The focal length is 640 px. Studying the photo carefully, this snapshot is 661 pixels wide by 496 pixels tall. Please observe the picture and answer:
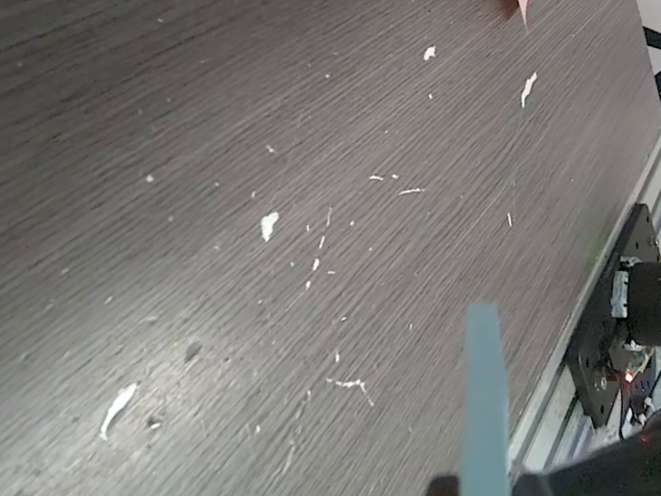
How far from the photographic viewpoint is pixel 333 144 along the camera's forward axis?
281 mm

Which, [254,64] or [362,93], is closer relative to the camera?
[254,64]

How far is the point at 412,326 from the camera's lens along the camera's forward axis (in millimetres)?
317

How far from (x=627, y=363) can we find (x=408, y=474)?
253mm

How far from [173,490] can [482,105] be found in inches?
9.57

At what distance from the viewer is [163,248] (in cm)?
22.7

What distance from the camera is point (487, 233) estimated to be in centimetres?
36.7

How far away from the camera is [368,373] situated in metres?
0.29

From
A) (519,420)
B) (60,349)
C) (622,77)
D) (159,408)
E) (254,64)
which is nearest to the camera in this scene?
(60,349)

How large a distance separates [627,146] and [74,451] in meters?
0.50

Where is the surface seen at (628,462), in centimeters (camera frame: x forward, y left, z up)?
(10.9, -5.2, -3.5)

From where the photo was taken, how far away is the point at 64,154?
0.20 meters

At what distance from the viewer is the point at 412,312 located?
31.7 centimetres

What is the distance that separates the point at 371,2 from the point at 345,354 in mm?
152

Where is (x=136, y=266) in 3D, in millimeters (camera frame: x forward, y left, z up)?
(221, 57, -4)

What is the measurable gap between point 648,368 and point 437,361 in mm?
291

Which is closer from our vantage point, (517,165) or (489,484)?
(489,484)

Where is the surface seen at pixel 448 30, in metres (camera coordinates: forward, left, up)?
(0.344, -0.067, 0.114)

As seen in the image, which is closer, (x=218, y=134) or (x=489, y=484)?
(x=489, y=484)

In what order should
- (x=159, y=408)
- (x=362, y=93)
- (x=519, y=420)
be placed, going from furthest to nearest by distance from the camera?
(x=519, y=420) > (x=362, y=93) > (x=159, y=408)

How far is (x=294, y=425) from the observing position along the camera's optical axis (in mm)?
265

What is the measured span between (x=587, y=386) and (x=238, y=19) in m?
0.33

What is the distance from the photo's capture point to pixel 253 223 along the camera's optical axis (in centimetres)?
25.2
